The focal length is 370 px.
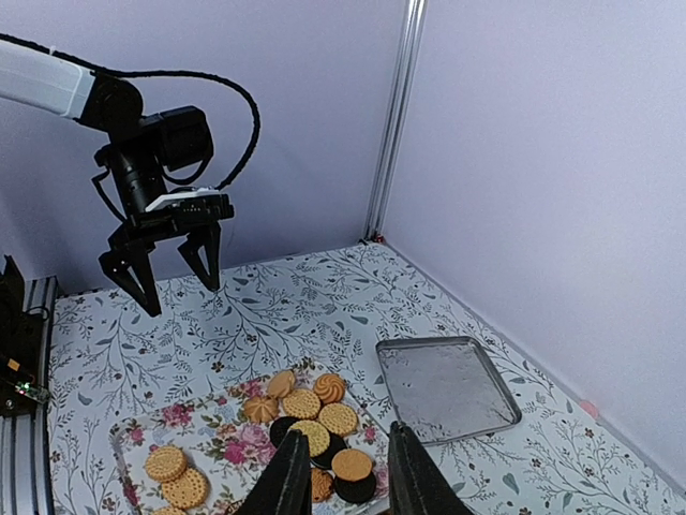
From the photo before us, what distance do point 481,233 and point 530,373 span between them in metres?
0.270

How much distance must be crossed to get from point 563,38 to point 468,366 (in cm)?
54.6

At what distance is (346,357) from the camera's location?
1.713 feet

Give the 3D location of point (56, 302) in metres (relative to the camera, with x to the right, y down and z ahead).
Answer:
(-0.497, 0.080, 0.492)

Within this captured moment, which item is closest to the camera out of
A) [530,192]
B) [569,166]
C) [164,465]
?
[164,465]

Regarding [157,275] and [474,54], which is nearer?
[474,54]

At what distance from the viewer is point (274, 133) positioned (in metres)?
0.667

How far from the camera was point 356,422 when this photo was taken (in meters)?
0.410

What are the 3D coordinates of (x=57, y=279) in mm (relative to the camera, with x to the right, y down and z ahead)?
(-552, 46, 553)

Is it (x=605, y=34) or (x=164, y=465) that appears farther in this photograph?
(x=605, y=34)

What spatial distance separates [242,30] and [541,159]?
54.5cm

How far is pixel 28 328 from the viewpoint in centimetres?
41.4

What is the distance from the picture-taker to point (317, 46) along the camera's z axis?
614 mm

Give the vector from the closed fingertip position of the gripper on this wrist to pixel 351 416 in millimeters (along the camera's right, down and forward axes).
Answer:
(7, 143, 321)

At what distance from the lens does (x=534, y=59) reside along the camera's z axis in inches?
19.10

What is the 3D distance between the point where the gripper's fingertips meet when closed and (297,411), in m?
0.346

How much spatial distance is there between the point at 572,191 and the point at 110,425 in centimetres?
71.5

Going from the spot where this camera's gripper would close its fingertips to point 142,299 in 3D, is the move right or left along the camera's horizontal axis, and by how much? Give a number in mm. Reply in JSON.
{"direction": "left", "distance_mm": 207}

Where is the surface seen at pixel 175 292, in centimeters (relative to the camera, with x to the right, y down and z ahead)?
(-29.2, 6.3, 58.4)

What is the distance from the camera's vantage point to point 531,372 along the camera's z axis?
536 mm

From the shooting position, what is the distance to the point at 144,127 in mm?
336

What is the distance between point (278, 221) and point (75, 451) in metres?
0.582

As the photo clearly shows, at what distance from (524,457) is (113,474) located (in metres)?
0.499

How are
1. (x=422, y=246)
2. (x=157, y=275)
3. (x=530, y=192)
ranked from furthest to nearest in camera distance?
1. (x=422, y=246)
2. (x=157, y=275)
3. (x=530, y=192)

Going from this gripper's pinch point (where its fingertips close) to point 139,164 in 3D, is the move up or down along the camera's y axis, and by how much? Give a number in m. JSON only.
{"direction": "up", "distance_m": 0.153}

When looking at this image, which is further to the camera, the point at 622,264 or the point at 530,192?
the point at 530,192

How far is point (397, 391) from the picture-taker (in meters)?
0.476
